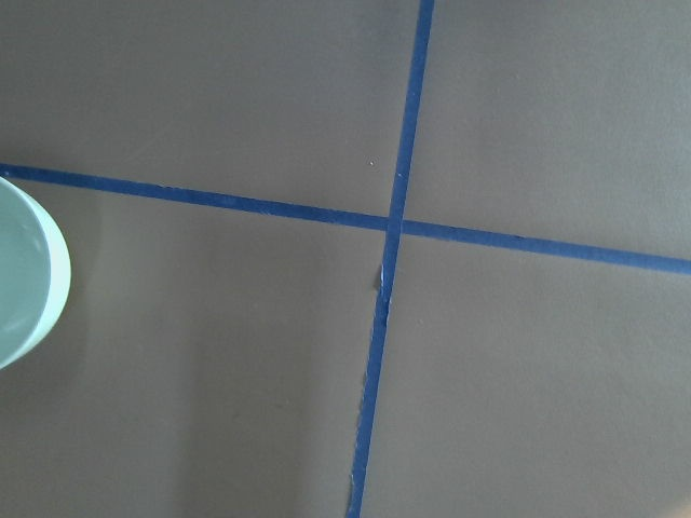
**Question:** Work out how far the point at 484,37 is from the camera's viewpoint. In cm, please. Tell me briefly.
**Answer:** Close to 36.4 cm.

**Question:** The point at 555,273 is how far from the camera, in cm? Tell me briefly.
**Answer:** It's 35.6 cm away.

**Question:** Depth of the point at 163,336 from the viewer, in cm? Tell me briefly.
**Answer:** Around 36.6 cm.

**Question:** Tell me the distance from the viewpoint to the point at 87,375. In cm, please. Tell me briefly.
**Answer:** About 36.7 cm from the camera.

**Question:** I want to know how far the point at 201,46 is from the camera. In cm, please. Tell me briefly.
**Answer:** Its depth is about 37.2 cm.

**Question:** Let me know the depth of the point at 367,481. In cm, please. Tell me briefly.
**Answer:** Around 35.6 cm.

